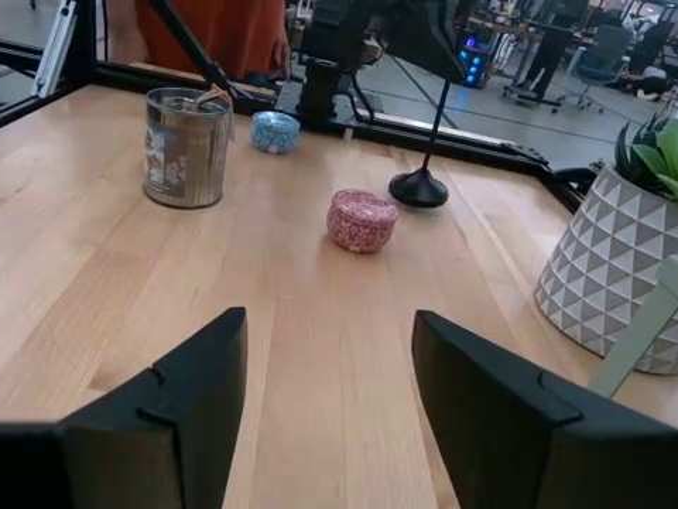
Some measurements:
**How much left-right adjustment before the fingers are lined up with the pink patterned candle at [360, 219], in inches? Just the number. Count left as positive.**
-1.9

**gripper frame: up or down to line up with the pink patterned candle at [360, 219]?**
down

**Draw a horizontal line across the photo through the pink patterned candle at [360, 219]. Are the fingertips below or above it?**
below

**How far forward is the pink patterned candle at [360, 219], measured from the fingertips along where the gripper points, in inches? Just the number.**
11.4

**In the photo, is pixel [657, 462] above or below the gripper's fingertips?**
below

